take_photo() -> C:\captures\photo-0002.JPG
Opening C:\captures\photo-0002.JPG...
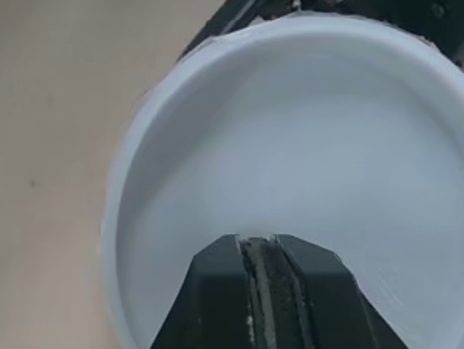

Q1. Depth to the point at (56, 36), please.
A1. roughly 23.2 cm

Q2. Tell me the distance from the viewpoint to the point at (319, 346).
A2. roughly 6.5 cm

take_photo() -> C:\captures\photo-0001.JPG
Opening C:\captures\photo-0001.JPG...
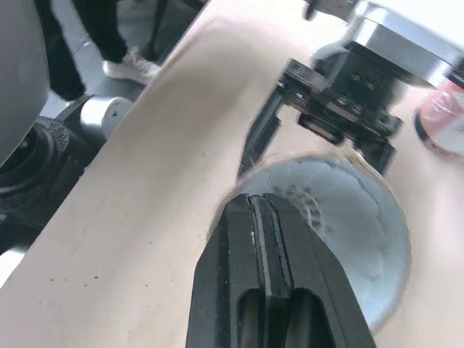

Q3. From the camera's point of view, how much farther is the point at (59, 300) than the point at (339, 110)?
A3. roughly 4.3 cm

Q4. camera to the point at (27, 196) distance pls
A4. roughly 30.1 cm

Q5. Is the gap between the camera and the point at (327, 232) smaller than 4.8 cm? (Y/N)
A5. N

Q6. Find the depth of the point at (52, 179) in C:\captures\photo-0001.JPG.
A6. roughly 31.4 cm

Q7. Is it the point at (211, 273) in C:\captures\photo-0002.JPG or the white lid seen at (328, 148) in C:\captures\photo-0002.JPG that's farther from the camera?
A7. the white lid seen at (328, 148) in C:\captures\photo-0002.JPG

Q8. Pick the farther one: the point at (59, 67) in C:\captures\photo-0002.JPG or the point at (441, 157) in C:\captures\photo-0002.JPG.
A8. the point at (59, 67) in C:\captures\photo-0002.JPG

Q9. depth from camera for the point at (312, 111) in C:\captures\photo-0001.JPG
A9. roughly 17.8 cm

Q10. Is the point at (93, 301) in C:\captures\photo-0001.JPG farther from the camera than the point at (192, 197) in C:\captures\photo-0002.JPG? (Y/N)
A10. Y

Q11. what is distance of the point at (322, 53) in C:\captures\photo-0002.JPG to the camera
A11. roughly 9.7 cm

